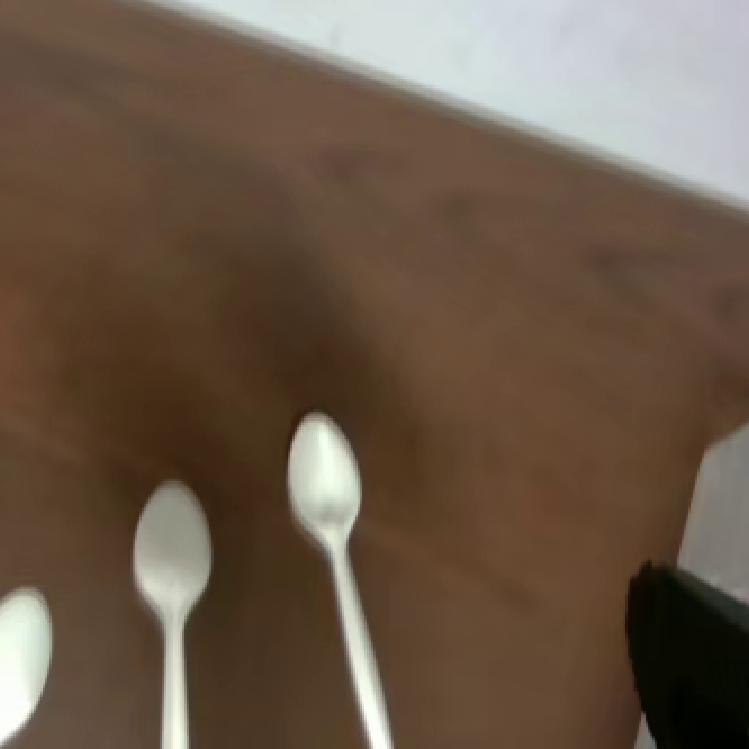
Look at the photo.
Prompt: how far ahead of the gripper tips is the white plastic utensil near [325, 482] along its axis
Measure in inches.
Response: 9.5

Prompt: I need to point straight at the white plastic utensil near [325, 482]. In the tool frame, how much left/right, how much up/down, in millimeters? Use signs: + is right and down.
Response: [+25, +160]

